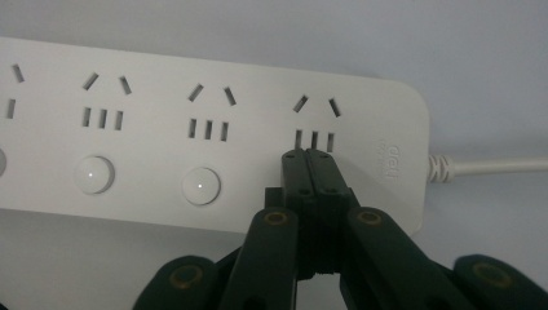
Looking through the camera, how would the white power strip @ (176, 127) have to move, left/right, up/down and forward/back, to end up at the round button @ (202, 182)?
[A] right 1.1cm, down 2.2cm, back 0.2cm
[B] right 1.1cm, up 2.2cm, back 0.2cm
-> [A]
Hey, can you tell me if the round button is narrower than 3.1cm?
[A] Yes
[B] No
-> [A]
